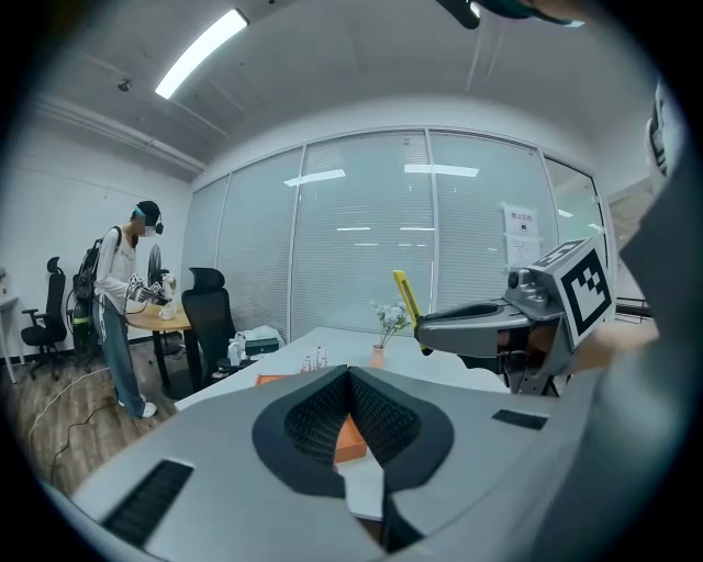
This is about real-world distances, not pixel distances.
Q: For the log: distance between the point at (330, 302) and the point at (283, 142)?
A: The Euclidean distance from the point at (330, 302) to the point at (283, 142) measures 1.804m.
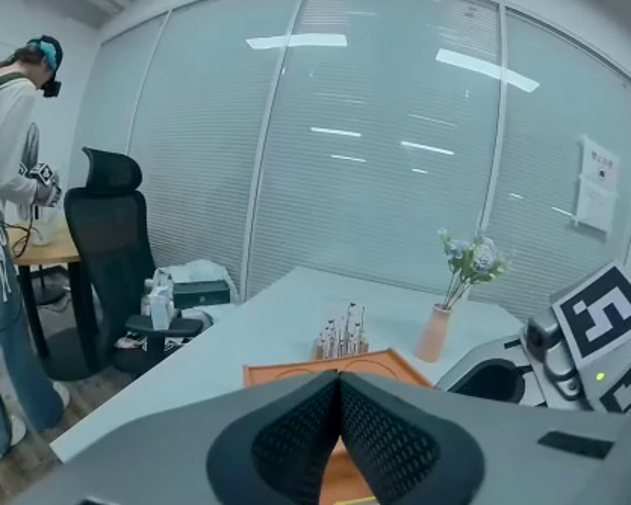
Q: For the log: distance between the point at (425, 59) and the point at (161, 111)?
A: The Euclidean distance from the point at (425, 59) to the point at (161, 111) measures 1.593m.
